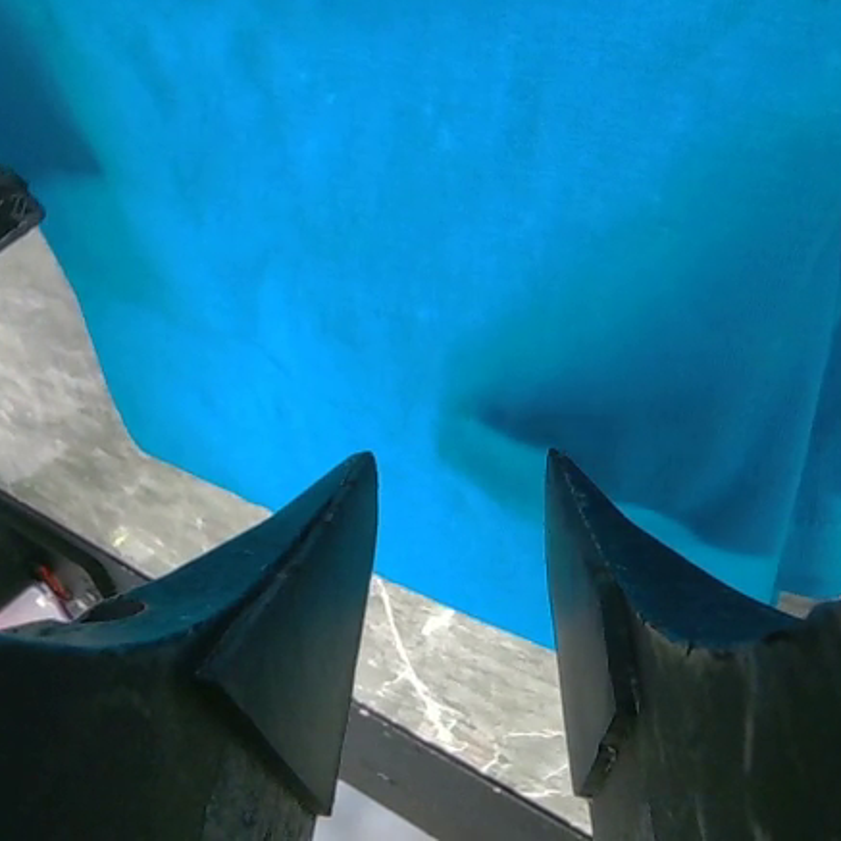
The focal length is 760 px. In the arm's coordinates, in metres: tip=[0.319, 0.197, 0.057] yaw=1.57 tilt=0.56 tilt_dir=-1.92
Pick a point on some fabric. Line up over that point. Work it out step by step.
Fabric: pixel (455, 197)
Where the gripper would land: (508, 410)
Error right in the image ≈ -0.014 m
Error up in the image ≈ 0.044 m
Image right, in the arm's axes = (cos(yaw), sin(yaw)) = (cos(1.57), sin(1.57)) = (0.001, 1.000)
Image up, in the arm's axes = (-sin(yaw), cos(yaw)) = (-1.000, 0.001)
Move = error right × image right + error up × image up = -0.014 × (0.001, 1.000) + 0.044 × (-1.000, 0.001) = (-0.044, -0.014) m
Goal = tip + move = (0.319, 0.197) + (-0.044, -0.014) = (0.275, 0.183) m
Distance to move = √((-0.044)² + (-0.014)²) = 0.046 m
Lined up before the move (within 0.02 m)? 0.046 ≥ 0.02, so no
